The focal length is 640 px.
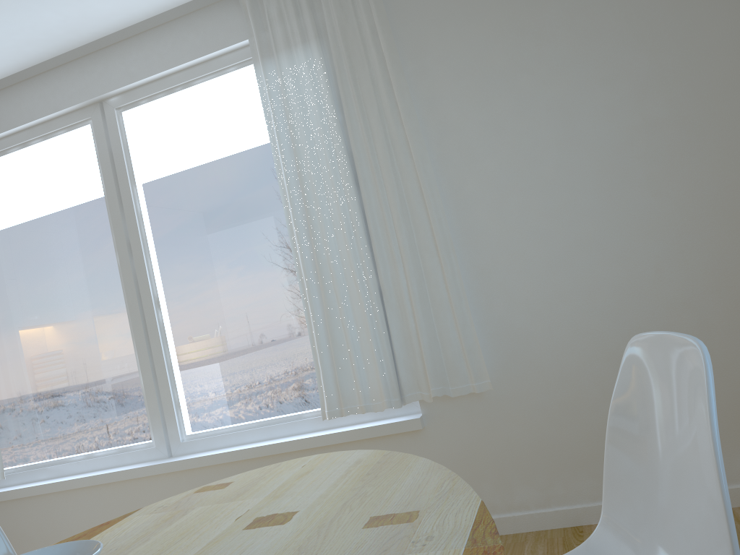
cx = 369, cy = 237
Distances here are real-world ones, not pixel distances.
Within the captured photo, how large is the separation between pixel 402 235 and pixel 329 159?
49cm

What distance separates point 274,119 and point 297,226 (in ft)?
1.70

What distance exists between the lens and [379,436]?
2.88 meters

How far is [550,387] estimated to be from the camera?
2.67 meters

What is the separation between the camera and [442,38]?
284cm

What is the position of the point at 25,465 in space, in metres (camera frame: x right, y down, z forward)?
(-1.91, 1.27, 3.55)

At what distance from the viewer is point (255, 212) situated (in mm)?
3197

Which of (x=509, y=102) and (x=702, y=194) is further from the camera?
(x=509, y=102)

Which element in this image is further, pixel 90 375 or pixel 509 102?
pixel 90 375

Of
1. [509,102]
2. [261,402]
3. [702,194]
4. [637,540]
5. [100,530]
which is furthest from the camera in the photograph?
[261,402]

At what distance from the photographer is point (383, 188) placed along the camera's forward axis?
2839mm

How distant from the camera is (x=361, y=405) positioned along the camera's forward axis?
9.07 ft

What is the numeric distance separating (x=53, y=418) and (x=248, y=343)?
1.28 meters

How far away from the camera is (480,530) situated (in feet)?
3.03

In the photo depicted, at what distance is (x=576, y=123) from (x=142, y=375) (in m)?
2.46

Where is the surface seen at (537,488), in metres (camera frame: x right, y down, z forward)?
(0.70, 1.05, 2.67)

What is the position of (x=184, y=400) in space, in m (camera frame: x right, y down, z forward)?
(-0.95, 0.84, 3.28)

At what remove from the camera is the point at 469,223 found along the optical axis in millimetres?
2788

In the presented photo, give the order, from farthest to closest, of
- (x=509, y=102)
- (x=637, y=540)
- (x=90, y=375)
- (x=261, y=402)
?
(x=90, y=375) → (x=261, y=402) → (x=509, y=102) → (x=637, y=540)

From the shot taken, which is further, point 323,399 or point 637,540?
point 323,399

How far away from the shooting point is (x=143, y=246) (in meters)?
3.36

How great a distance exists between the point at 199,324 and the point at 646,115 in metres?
2.30

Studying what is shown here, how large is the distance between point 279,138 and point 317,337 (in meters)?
0.94
